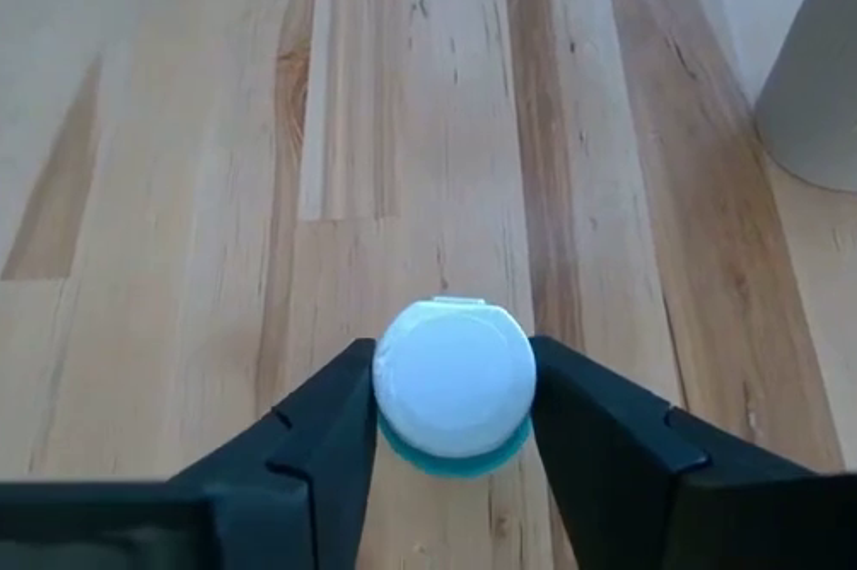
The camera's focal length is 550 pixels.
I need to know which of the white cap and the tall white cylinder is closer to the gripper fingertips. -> the white cap
